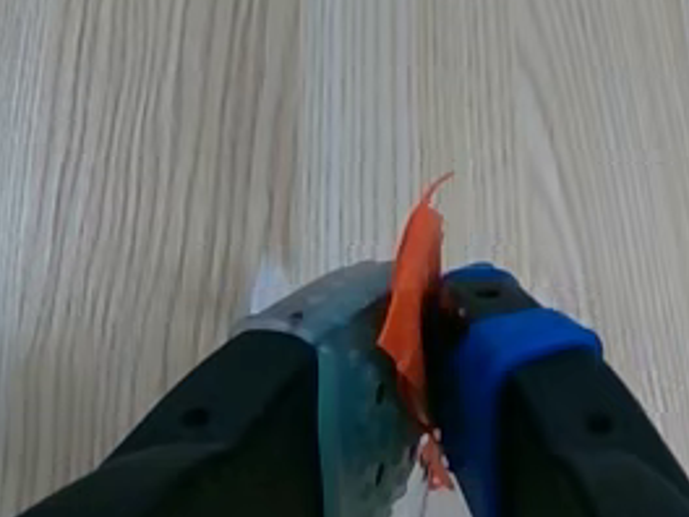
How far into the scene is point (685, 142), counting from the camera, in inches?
13.8 inches
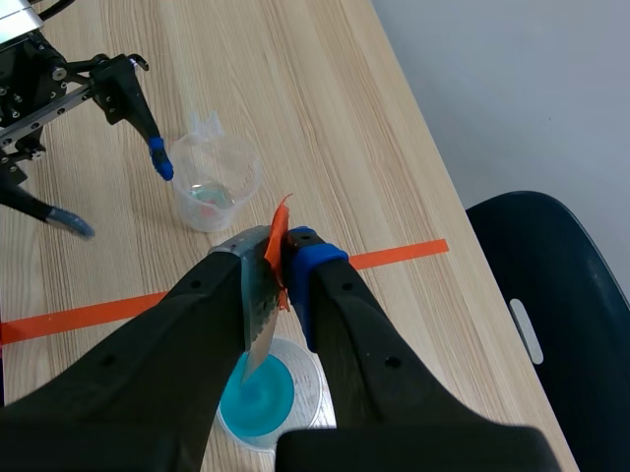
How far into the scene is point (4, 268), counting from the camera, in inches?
14.6 inches
